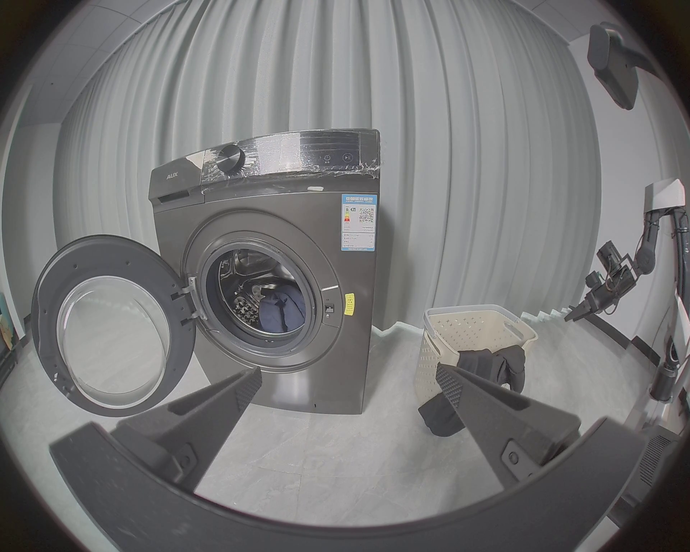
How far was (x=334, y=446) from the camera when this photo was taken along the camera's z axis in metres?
0.475

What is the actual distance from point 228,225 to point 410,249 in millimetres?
873

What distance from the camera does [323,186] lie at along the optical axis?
0.331 metres

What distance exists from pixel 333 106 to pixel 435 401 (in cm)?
127.3

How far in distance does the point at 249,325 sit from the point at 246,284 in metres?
0.251

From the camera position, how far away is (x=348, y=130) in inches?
11.72

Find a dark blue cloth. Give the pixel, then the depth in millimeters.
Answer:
(282, 308), 682 millimeters

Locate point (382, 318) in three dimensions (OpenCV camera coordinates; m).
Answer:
(0.216, 0.248, 1.038)

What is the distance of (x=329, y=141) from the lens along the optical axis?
0.302 m

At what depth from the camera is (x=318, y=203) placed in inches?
13.53

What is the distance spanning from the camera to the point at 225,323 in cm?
48.7

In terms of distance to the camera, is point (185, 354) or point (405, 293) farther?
point (405, 293)

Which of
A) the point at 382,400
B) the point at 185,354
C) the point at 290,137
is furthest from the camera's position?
the point at 382,400

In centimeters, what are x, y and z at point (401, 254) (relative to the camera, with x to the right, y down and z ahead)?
(29.4, -10.8, 94.3)

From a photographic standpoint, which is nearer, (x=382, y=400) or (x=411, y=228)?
(x=382, y=400)

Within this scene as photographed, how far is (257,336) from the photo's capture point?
21.25 inches

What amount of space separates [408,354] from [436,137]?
1.105 m

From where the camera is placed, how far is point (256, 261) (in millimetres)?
713
